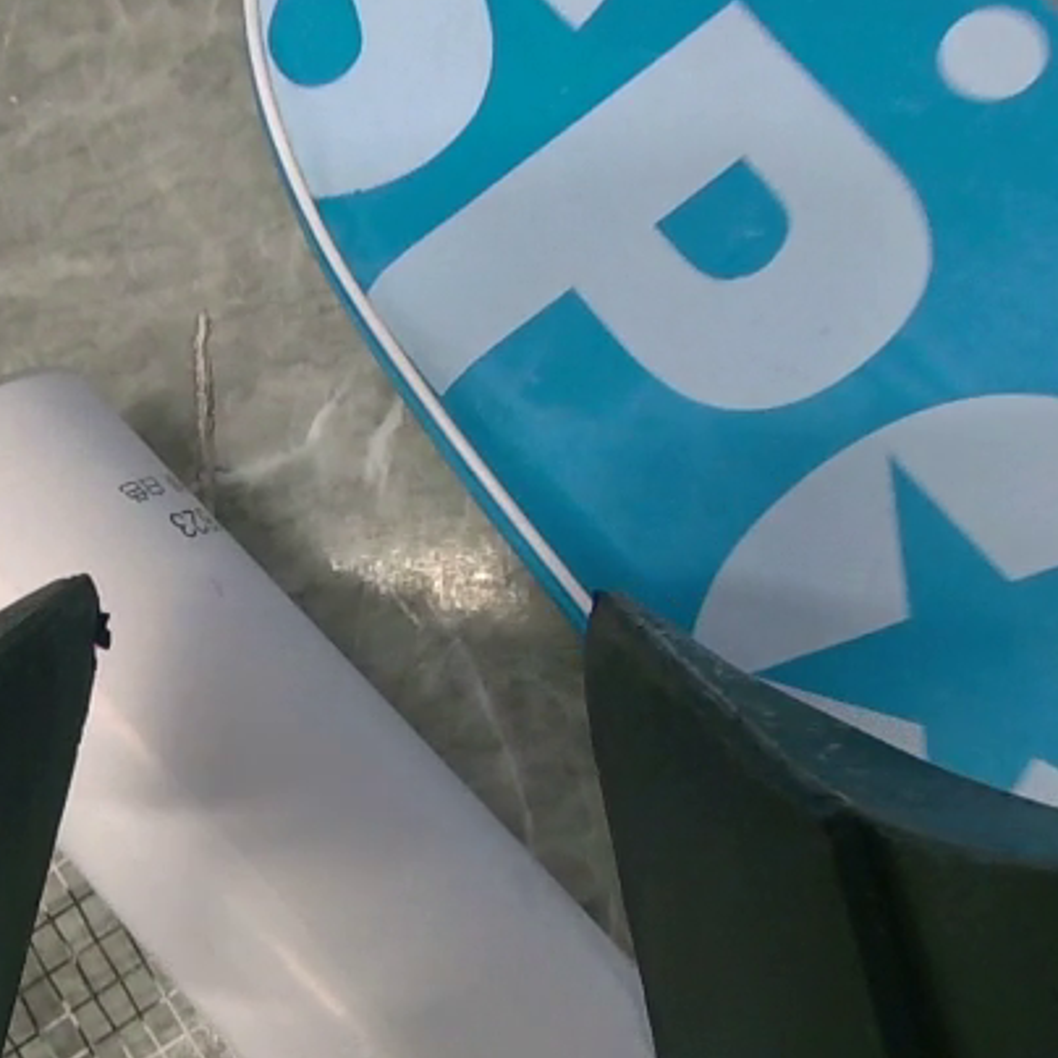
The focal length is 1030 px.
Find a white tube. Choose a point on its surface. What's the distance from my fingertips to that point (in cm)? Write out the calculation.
Where the fingertips would meet: at (338, 610), depth ≈ 14.9 cm
White tube: at (386, 954), depth ≈ 16.8 cm
Forward = object depth − fingertip depth = 16.8 − 14.9 = 1.9 cm
Right of the fingertips ≈ 0.7 cm
Down from the fingertips ≈ 5.9 cm
Total distance = √(forward² + right² + down²) = √(1.9² + 0.7² + 5.9²) = 6.2 cm
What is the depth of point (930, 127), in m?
0.20
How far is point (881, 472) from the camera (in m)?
0.19
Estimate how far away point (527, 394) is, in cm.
20.8
